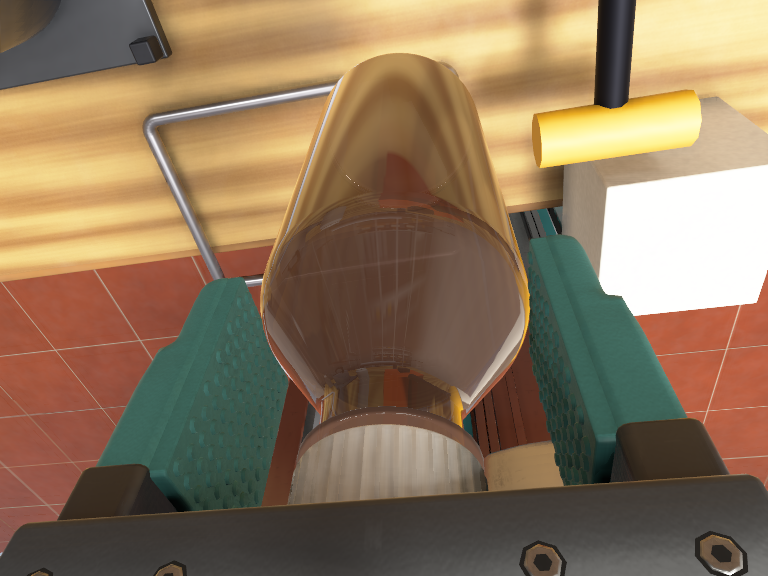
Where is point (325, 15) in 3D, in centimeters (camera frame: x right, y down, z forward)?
(-4.4, -20.6, 39.9)

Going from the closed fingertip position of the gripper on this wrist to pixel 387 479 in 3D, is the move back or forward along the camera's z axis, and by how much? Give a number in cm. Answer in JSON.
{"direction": "back", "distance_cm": 5.5}

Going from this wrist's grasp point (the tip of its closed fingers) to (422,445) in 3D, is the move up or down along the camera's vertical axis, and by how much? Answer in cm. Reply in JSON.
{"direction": "down", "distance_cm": 1.7}

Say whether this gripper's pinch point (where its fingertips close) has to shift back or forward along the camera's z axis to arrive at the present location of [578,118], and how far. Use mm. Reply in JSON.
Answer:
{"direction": "forward", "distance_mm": 184}

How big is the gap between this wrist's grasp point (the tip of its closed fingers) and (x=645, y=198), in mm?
289

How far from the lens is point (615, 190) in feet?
1.149

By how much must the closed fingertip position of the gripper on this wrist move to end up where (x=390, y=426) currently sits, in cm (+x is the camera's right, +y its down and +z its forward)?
(-0.2, 1.4, -4.8)

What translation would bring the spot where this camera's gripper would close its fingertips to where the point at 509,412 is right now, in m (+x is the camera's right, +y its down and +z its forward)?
(0.166, 0.159, 0.577)

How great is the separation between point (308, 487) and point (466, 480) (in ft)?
0.080

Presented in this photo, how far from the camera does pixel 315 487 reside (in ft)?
0.260

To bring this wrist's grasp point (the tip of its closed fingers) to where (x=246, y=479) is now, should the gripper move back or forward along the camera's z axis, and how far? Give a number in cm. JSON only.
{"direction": "back", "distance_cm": 2.0}

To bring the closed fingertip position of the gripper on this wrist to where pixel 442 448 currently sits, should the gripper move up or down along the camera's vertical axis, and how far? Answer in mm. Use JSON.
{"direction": "down", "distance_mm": 18}

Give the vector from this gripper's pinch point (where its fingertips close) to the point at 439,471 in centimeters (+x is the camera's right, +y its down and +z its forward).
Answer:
(0.6, 2.0, -5.2)

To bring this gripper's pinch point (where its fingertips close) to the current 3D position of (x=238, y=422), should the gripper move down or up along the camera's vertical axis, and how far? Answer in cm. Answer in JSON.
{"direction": "down", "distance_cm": 2.1}

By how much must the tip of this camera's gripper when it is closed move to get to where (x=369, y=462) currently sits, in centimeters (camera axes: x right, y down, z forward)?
(-0.5, 1.9, -5.2)

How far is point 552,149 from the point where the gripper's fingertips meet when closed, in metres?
0.231

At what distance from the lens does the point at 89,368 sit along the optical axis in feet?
5.817

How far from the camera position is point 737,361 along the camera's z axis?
5.404 ft
